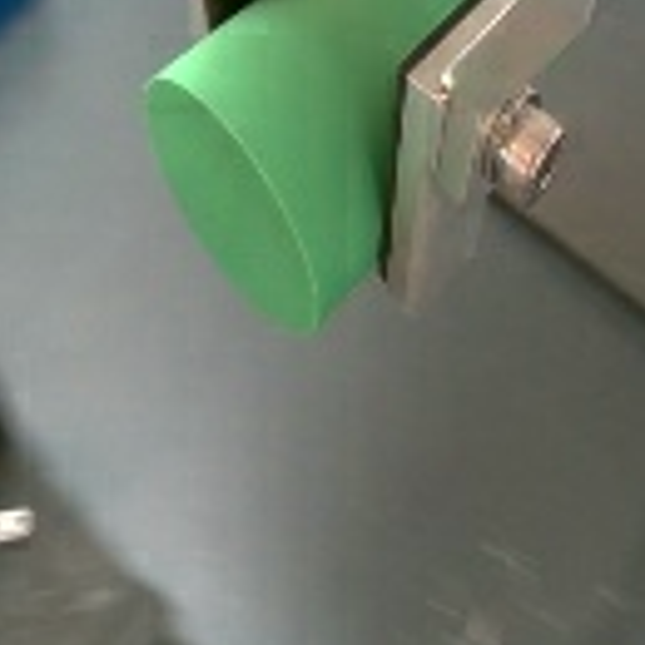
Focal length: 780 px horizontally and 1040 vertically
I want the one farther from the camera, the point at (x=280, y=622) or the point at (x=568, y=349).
the point at (x=568, y=349)

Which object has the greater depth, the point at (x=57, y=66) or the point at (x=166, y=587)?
the point at (x=57, y=66)

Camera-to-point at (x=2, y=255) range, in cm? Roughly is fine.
36 centimetres

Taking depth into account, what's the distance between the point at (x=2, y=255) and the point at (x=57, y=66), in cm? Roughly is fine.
9 centimetres

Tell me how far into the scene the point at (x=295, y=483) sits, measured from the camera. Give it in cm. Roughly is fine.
31 centimetres

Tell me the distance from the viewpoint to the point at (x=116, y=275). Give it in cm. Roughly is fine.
35 centimetres

